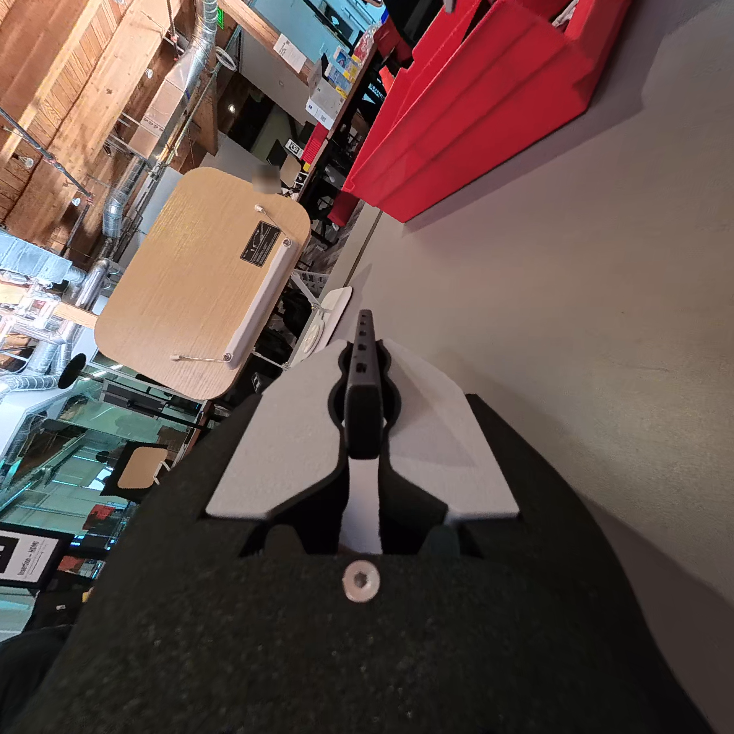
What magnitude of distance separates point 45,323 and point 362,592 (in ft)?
17.830

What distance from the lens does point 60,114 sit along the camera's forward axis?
3.729 m

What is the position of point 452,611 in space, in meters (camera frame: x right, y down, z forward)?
(0.013, 0.036, 0.046)

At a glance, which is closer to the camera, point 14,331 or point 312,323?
point 312,323

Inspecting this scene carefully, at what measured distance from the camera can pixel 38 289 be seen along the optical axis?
11.705 ft

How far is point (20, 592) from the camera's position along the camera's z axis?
4.590 m

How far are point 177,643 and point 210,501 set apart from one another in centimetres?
2.5

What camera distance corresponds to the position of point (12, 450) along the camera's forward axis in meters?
4.400

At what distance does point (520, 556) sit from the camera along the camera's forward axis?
0.183ft

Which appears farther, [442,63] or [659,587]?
[442,63]

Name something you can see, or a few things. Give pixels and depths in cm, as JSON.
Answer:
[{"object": "white stand", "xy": [334, 312], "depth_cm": 55.9}, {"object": "slim dark USB hub", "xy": [362, 381], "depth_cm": 7.8}]

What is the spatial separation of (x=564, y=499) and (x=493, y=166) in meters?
0.352

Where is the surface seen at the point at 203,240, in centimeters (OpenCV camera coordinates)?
(-25.7, -19.9, 48.4)

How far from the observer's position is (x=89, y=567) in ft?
15.128

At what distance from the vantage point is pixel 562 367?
167 millimetres

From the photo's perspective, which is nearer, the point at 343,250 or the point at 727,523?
the point at 727,523

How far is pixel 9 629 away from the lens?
404.1 centimetres

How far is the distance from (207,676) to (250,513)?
0.025 m
